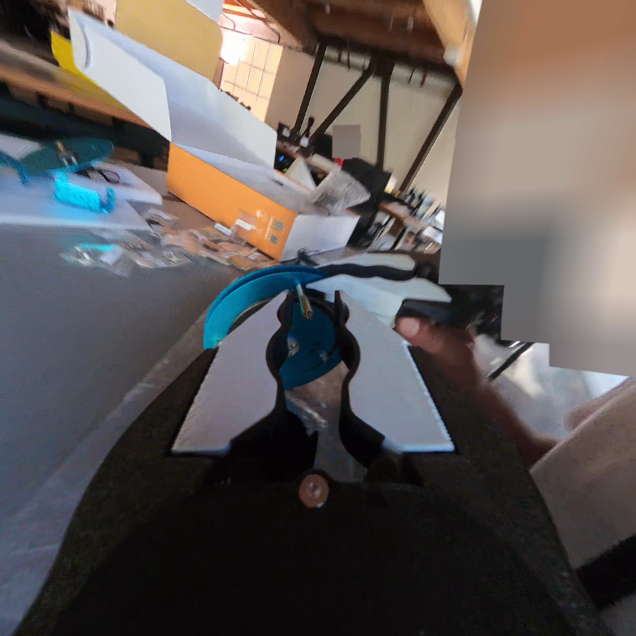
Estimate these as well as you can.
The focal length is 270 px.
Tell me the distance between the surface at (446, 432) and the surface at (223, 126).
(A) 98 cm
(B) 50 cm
(A) 98 cm
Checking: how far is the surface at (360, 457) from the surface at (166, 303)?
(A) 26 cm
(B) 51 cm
(A) 26 cm
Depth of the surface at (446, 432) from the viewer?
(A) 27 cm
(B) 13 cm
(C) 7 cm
(C) 7 cm
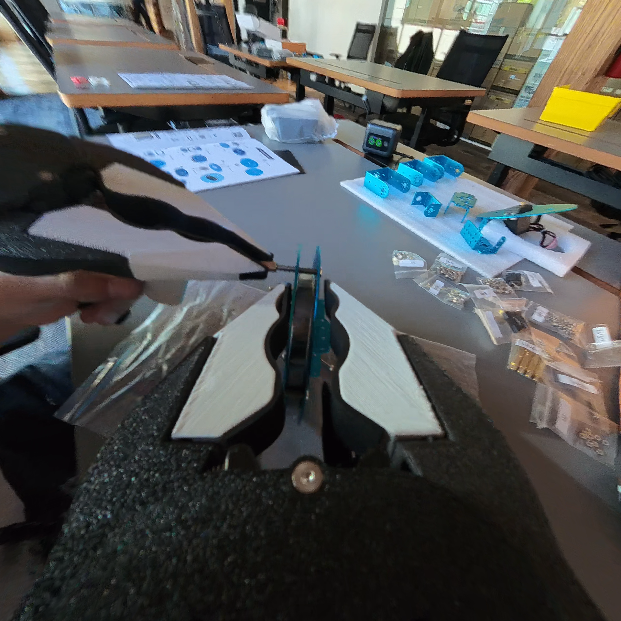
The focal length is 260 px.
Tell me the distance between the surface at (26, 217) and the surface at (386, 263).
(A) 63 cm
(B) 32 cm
(B) 32 cm
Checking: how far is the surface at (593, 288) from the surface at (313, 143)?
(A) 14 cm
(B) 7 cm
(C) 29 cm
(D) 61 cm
(D) 61 cm
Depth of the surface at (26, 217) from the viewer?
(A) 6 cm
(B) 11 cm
(B) 11 cm
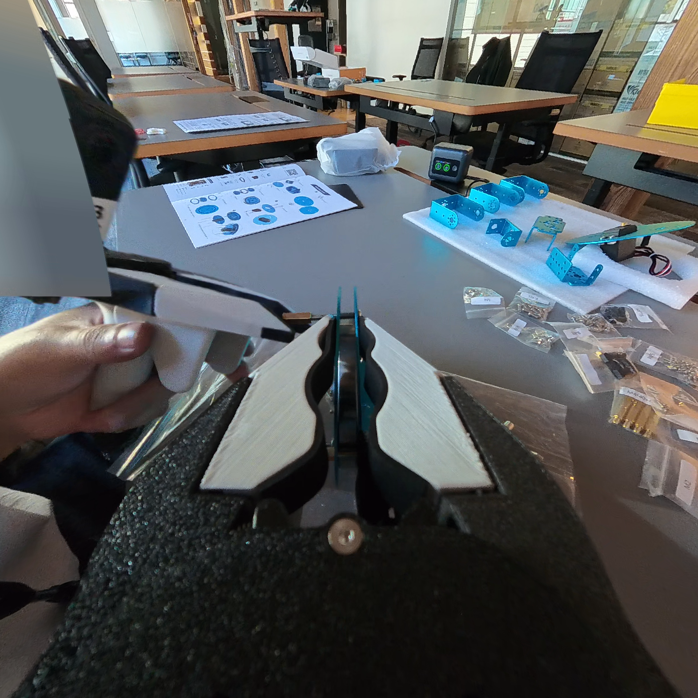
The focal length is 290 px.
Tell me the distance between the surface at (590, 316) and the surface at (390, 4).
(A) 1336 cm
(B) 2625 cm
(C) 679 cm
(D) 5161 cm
(C) 679 cm
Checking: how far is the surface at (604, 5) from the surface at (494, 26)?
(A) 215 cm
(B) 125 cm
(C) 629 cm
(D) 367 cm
(B) 125 cm
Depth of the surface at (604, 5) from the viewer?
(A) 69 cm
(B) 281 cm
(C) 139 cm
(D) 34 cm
(B) 281 cm
